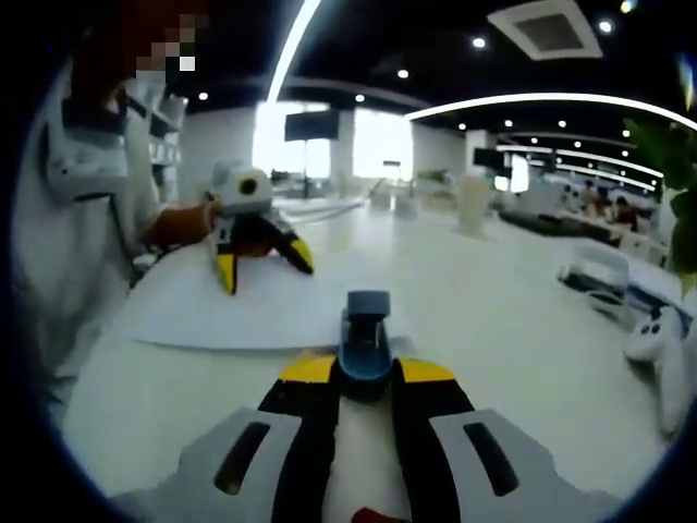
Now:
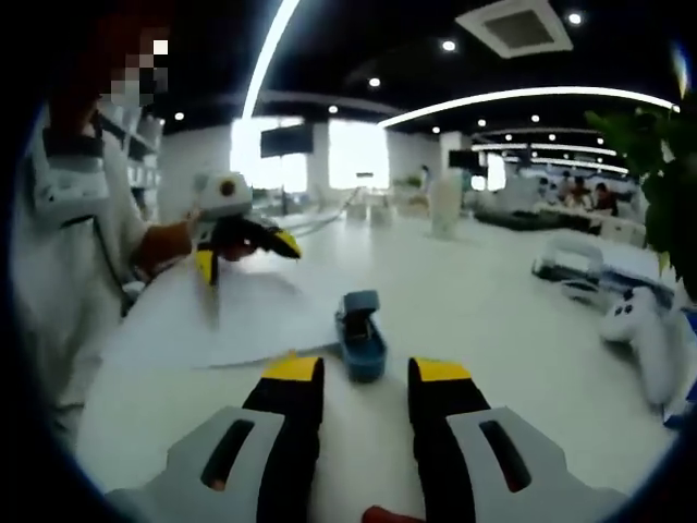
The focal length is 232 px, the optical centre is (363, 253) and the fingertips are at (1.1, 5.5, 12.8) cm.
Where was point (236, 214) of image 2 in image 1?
[255, 211]
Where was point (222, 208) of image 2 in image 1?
[241, 205]
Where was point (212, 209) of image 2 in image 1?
[231, 205]
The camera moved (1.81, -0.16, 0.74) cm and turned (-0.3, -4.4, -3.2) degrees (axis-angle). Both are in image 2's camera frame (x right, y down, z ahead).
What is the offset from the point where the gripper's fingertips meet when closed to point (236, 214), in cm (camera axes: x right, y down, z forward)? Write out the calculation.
Same point in image 1: (255, 211)
Lens distortion: too large to triangulate
Depth ≈ 27.6 cm
Right of the camera ≈ -17.1 cm
Down from the camera ≈ -5.3 cm
Offset = (right, down, depth) - fingertips = (-17.1, -5.3, 27.6) - (1.1, 5.5, 12.8) = (-18.2, -10.8, 14.8) cm
If I closed now, would that point be between the fingertips? no
